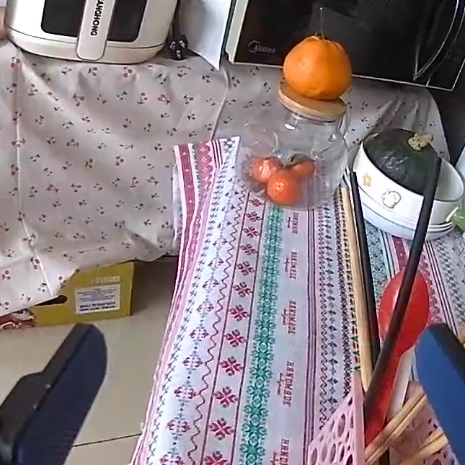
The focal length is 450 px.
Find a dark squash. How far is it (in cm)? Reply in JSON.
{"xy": [405, 156], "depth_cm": 51.0}
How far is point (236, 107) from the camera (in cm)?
63.4
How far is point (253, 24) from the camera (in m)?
0.520
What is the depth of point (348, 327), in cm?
40.7
